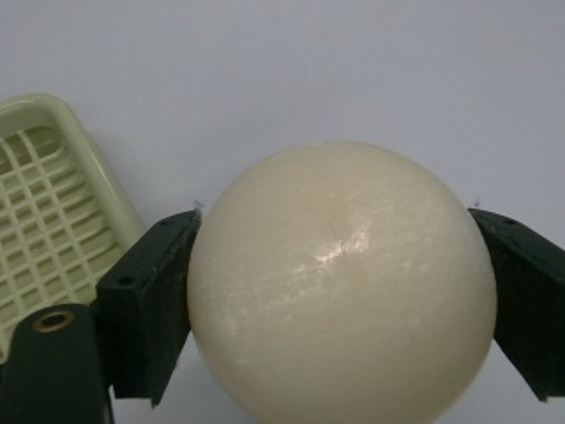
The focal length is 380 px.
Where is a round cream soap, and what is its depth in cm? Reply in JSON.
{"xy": [343, 285], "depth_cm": 6.9}
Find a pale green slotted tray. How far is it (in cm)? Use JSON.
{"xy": [29, 223], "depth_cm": 16.3}
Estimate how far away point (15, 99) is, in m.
0.17
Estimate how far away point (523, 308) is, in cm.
7.5
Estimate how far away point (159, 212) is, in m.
0.19
